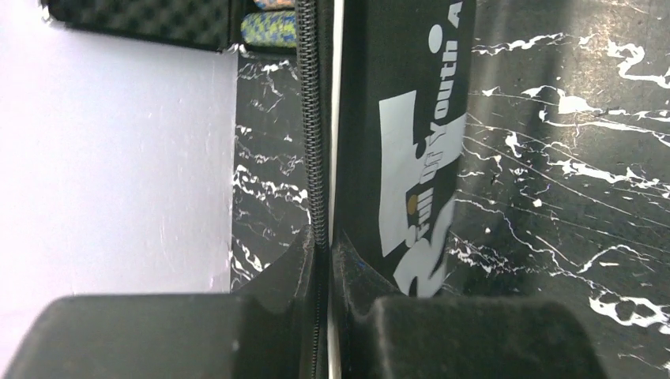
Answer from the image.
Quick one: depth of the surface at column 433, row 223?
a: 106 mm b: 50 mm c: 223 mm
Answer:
c
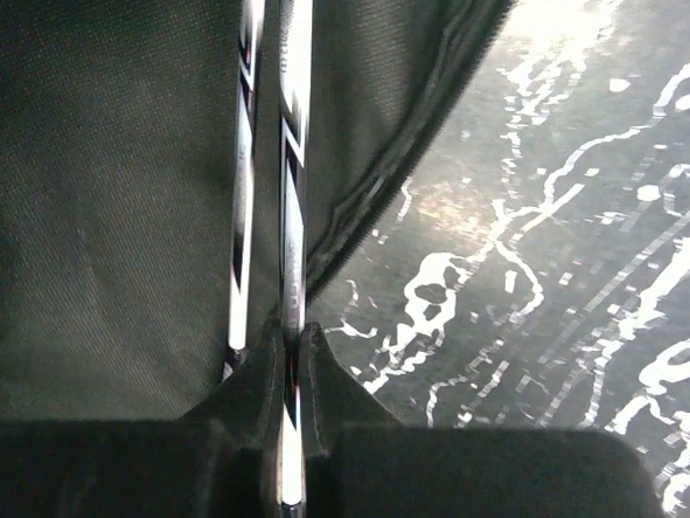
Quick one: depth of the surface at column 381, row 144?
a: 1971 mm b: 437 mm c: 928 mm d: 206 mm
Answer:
d
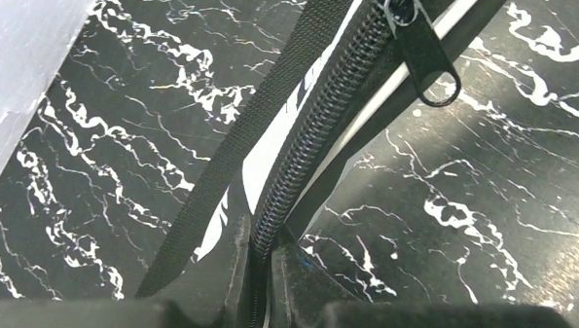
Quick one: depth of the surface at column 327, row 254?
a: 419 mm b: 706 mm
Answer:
a
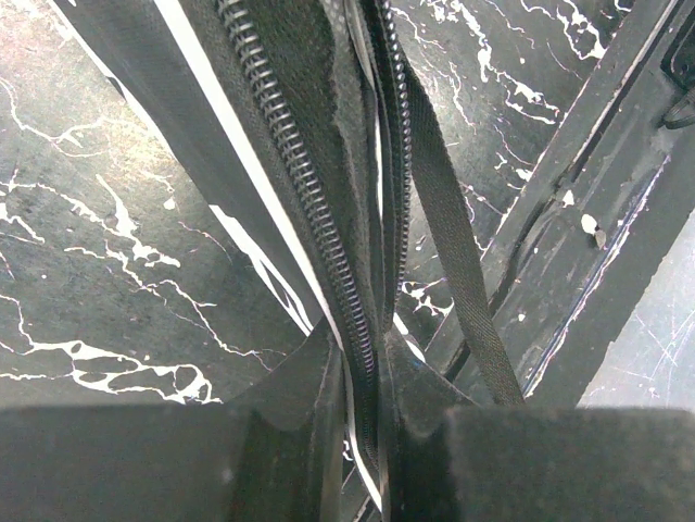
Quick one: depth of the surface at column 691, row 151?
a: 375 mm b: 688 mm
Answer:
a
